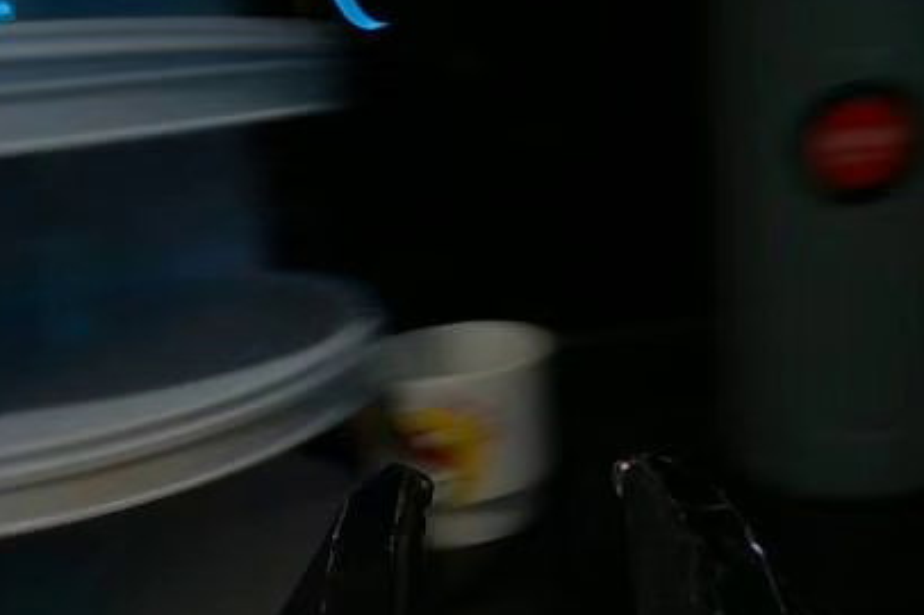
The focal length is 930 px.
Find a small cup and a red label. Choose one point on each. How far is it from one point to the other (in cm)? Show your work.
Small cup: at (465, 383), depth ≈ 38.5 cm
Red label: at (859, 142), depth ≈ 36.0 cm
Gap across the image ≈ 18.0 cm
Depth gap = 38.5 − 36.0 = 2.5 cm
Straight-line distance = √(gap across the image² + depth gap²) = √(18.0² + 2.5²) = 18.2 cm
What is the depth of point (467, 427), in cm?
39.0
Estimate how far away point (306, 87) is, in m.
0.30
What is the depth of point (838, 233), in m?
0.38
